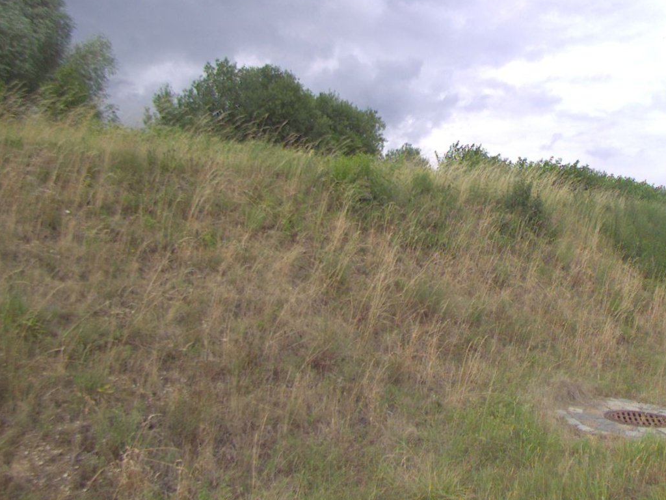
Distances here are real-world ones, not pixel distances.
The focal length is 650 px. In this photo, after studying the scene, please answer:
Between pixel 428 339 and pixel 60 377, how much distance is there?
13.2 ft

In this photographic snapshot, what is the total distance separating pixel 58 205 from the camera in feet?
25.6

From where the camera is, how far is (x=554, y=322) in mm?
9318

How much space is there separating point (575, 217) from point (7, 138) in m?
11.8

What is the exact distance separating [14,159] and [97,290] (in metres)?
2.23

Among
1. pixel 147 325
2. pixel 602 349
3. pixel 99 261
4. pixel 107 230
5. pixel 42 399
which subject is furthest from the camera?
pixel 602 349

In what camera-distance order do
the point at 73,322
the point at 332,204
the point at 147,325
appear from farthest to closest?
the point at 332,204 → the point at 147,325 → the point at 73,322

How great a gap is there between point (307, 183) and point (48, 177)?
3.83 metres

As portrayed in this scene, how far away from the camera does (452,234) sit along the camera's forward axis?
1122 centimetres

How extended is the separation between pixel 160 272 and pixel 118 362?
1.52 metres

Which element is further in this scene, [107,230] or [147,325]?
[107,230]

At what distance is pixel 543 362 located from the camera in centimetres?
840

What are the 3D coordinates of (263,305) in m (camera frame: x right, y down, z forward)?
(-0.77, 0.60, 7.55)

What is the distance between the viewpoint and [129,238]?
7640mm

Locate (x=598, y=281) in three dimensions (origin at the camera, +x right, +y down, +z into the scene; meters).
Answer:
(5.11, 0.57, 11.81)

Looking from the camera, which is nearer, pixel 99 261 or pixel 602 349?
pixel 99 261

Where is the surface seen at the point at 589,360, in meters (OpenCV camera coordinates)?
(3.76, 1.55, 8.99)

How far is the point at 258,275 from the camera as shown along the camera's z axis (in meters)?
8.05

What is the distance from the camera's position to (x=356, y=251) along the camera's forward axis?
382 inches

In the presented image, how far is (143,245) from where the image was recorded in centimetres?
772

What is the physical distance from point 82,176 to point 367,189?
4.10 m

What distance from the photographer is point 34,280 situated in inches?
259

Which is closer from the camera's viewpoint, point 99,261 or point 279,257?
point 99,261
